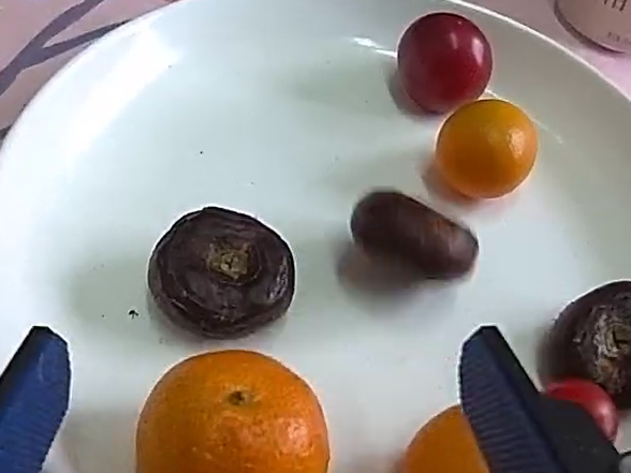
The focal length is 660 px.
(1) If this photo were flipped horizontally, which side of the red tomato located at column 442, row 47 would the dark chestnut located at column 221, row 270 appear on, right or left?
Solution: right
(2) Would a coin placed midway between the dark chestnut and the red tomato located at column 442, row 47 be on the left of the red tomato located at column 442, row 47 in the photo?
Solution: yes
